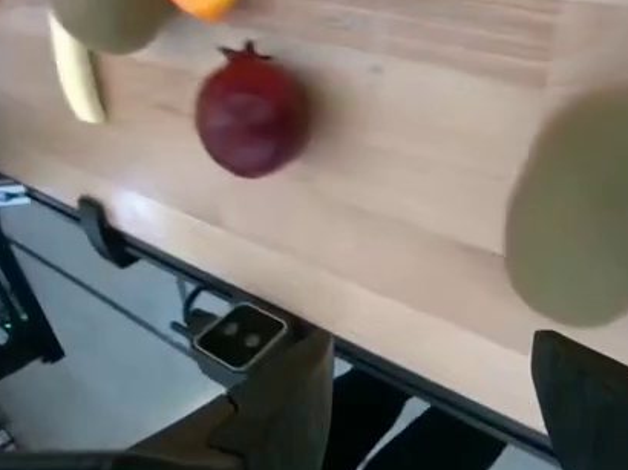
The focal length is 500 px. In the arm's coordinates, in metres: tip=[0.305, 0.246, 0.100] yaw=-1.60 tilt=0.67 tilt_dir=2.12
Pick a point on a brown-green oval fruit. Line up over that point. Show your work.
Brown-green oval fruit: pixel (114, 17)
Going straight down, the gripper lands at: (564, 177)
Gap right in the image ~ -0.190 m
Gap up in the image ~ 0.029 m
Image right, in the arm's axes = (cos(yaw), sin(yaw)) = (cos(-1.60), sin(-1.60)) = (-0.029, -1.000)
Image up, in the arm's axes = (-sin(yaw), cos(yaw)) = (1.000, -0.029)
Move = gap right * image right + gap up * image up = -0.190 * (-0.029, -1.000) + 0.029 * (1.000, -0.029) = (0.035, 0.189) m
Target = tip + move = (0.305, 0.246) + (0.035, 0.189) = (0.340, 0.435) m
Distance to move = sqrt(0.035**2 + 0.189**2) = 0.192 m
Already lined up (within 0.02 m)? 0.192 >= 0.02, so no
